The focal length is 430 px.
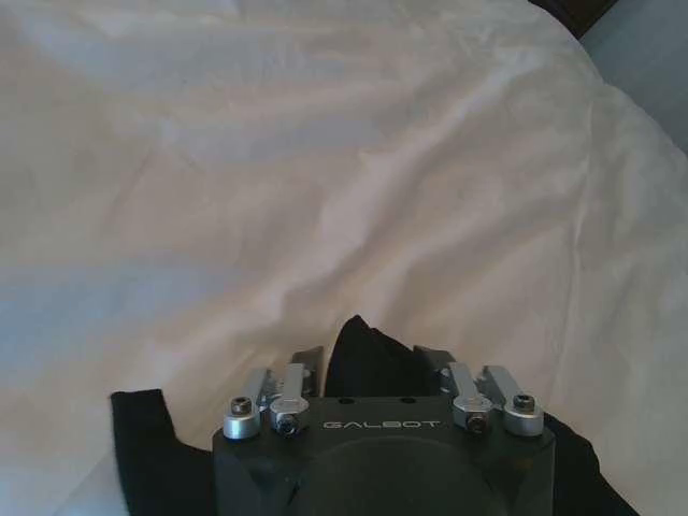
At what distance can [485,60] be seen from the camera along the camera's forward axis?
628 mm

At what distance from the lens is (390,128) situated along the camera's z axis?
0.388 metres

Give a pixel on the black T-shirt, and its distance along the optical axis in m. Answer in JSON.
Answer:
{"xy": [161, 453], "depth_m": 0.169}

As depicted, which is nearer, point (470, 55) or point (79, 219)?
point (79, 219)

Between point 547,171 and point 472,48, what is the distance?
0.821 ft

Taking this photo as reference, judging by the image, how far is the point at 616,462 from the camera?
310mm

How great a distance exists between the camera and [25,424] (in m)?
0.153

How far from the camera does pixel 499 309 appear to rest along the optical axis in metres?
0.327

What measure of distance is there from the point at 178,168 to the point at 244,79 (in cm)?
10.6

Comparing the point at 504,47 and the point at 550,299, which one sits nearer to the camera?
the point at 550,299

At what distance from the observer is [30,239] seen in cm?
17.9

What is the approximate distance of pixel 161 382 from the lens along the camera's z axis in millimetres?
182

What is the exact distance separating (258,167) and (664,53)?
3150 mm

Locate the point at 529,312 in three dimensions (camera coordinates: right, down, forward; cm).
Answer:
(14.8, 4.0, 34.2)

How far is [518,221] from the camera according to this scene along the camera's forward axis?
40.9 centimetres

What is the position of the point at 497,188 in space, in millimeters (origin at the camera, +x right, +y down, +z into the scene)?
(150, -75, 425)

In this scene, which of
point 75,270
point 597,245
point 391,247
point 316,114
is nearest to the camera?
point 75,270

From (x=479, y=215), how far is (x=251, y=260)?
22.9 cm
